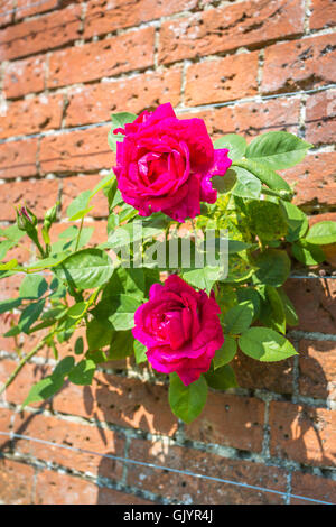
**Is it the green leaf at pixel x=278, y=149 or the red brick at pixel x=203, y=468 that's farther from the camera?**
The red brick.

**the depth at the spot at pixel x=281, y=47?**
898 millimetres.

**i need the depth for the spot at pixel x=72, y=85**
1063 millimetres.

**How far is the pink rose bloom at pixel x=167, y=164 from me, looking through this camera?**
640 millimetres.

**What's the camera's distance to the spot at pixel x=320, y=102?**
864 millimetres.

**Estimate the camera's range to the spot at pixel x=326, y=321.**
836 millimetres.

